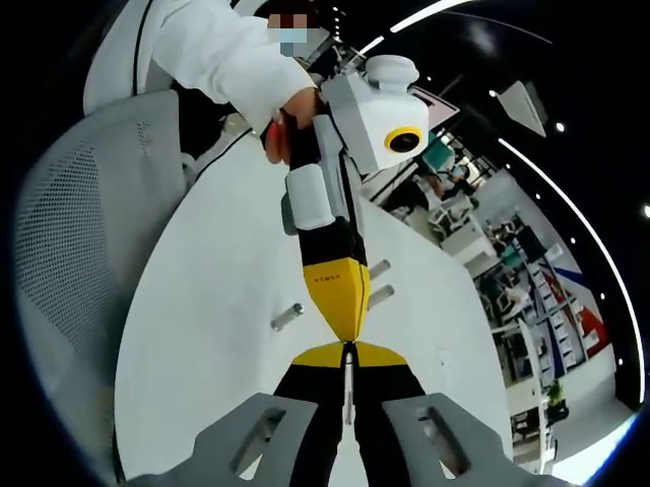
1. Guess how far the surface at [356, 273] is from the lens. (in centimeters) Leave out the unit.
10.7
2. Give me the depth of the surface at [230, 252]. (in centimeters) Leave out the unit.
27.2
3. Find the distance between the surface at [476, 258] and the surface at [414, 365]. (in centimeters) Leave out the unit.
363.0
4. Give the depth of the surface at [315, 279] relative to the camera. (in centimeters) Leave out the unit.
10.7
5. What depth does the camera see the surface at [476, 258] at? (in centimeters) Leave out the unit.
319.9
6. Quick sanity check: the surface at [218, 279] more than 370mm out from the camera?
No.
